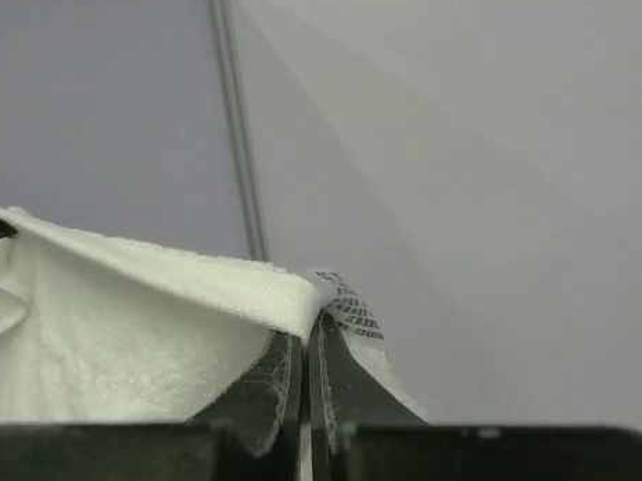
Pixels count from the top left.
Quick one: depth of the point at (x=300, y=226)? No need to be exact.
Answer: About 0.99 meters from the camera.
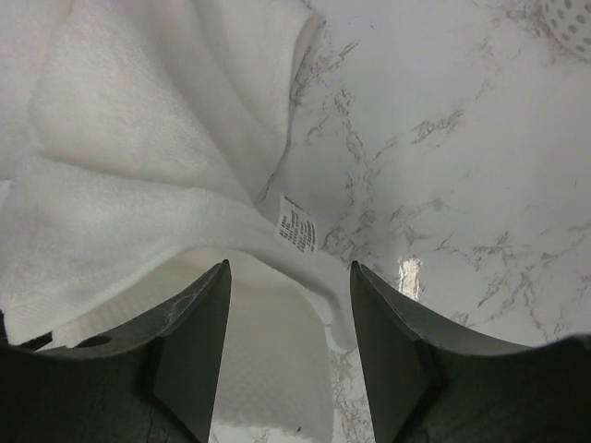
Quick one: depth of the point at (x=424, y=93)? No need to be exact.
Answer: About 0.26 meters from the camera.
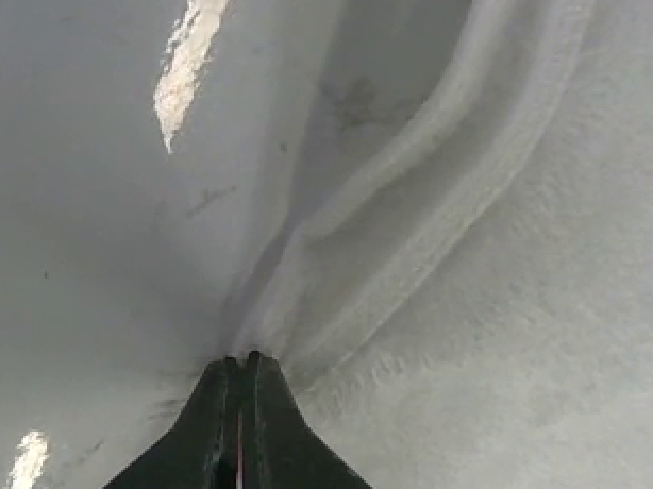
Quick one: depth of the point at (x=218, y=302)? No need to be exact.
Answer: About 0.15 meters from the camera.
